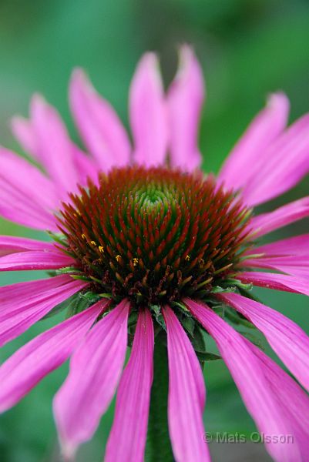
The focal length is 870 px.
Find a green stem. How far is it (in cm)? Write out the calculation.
Location: (159, 410)
Edges: (158, 460), (159, 337)
Span in the image = sqrt((159 - 158)^2 + (460 - 337)^2) = 123 px
Physical span ≈ 2.2 cm
Depth = focal length * physical span / span in the image = 870 * 2.2 / 123 = 15.6 cm
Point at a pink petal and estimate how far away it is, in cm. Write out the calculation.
Location: (249, 380)
Edges: (187, 299), (300, 460)
Span in the image = sqrt((300 - 187)^2 + (460 - 299)^2) = 197 px
Physical span ≈ 3.1 cm
Depth = focal length * physical span / span in the image = 870 * 3.1 / 197 = 13.7 cm
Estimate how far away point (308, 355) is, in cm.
14.2
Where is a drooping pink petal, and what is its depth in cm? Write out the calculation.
Location: (91, 379)
Edges: (63, 452), (125, 299)
Span in the image = sqrt((125 - 63)^2 + (452 - 299)^2) = 165 px
Physical span ≈ 2.5 cm
Depth = focal length * physical span / span in the image = 870 * 2.5 / 165 = 13.2 cm
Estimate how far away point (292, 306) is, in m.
0.214
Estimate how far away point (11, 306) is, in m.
0.153
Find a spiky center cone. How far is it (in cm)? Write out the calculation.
Location: (154, 234)
Edges: (62, 231), (243, 237)
Span in the image = sqrt((243 - 62)^2 + (237 - 231)^2) = 181 px
Physical span ≈ 3.4 cm
Depth = focal length * physical span / span in the image = 870 * 3.4 / 181 = 16.3 cm
